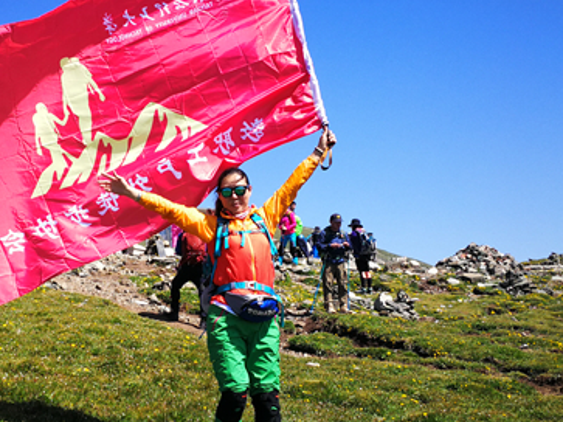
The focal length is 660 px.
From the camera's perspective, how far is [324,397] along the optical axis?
1401 centimetres

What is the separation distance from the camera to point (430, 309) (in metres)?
30.3

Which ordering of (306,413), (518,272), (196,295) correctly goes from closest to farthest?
(306,413) → (196,295) → (518,272)

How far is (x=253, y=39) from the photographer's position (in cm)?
1110

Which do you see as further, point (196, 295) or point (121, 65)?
point (196, 295)

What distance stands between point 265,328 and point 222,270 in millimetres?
962

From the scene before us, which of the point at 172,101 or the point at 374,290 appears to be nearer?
the point at 172,101

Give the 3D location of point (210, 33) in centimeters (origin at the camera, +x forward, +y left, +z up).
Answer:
(1104, 123, 302)

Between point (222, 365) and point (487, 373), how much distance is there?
1200 centimetres

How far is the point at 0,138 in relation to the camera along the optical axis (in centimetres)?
1031

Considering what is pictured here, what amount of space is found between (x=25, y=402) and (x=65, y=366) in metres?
2.08

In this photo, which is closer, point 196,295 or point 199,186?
point 199,186

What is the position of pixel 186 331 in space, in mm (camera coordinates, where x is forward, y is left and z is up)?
(19660, 2882, -3614)

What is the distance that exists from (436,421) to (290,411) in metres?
2.72

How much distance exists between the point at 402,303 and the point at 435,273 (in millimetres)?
15952

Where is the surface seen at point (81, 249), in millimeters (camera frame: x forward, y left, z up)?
(9928, 3126, -595)

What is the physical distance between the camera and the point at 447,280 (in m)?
42.6

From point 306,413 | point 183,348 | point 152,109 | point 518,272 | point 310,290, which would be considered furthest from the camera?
point 518,272

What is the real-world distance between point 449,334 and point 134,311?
10.8 metres

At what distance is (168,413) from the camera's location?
439 inches

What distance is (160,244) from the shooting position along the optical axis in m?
40.7

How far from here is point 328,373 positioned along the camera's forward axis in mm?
16324

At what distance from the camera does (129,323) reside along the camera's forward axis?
1825cm
